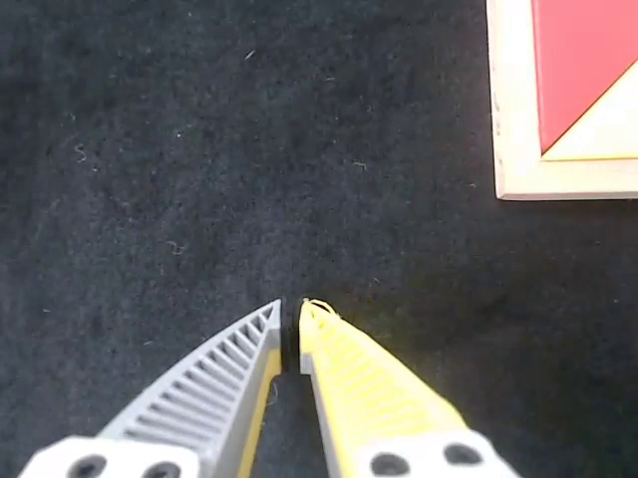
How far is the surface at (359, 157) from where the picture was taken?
About 14.1 cm.

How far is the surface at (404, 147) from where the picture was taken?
About 14.0 cm.

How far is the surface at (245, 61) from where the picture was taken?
About 14.8 cm.

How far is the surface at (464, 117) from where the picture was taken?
About 13.9 cm.

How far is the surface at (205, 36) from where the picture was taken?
About 15.1 cm.

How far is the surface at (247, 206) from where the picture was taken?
About 14.3 cm.

